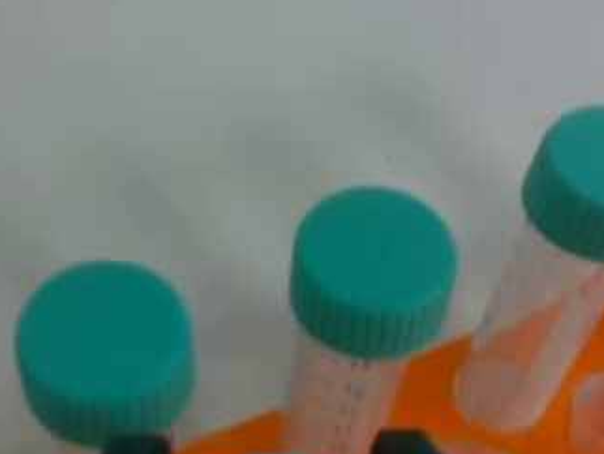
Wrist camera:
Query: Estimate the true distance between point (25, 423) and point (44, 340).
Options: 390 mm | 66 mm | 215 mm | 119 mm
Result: 119 mm
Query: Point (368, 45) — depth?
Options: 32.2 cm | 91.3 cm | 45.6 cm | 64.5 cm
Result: 32.2 cm
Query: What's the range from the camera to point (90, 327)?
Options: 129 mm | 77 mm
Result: 129 mm
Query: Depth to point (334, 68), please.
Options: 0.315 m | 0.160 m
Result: 0.315 m
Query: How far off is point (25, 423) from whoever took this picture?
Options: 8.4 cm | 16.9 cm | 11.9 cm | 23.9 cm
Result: 23.9 cm
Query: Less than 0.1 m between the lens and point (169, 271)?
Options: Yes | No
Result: No
